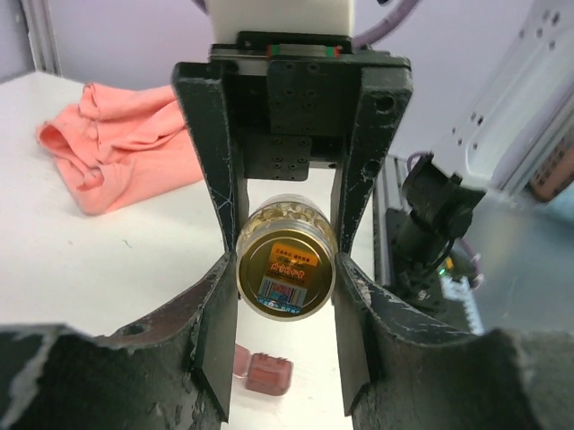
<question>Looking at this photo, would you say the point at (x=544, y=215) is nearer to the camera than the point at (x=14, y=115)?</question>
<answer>no</answer>
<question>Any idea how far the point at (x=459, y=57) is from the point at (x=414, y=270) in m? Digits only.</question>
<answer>0.410</answer>
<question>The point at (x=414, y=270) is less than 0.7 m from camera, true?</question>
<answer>yes</answer>
